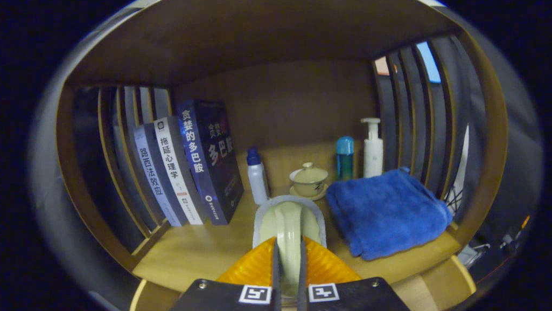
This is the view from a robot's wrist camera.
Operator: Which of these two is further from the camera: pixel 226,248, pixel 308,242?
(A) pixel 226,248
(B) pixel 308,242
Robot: A
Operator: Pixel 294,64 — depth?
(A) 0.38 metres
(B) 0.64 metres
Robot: A
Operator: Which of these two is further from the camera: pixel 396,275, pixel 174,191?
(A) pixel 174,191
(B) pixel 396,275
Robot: A
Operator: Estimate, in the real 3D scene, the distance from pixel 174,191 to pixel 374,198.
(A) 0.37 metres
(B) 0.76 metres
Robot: A
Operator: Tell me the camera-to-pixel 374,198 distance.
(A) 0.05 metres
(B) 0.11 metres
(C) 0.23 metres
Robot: C
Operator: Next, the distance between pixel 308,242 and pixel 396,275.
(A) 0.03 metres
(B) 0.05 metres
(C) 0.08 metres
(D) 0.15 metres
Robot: D
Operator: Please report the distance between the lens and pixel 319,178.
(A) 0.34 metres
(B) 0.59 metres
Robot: A
